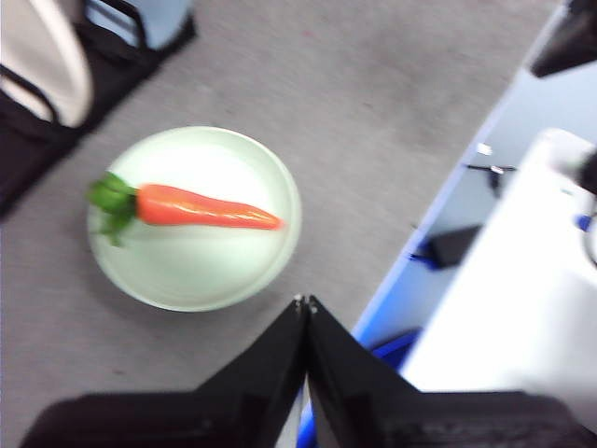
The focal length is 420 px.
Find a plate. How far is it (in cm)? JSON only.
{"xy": [179, 268], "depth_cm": 41.8}
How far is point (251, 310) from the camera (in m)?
0.408
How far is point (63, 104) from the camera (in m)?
0.442
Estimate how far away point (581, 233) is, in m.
0.453
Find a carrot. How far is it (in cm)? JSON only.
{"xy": [156, 204], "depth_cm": 39.9}
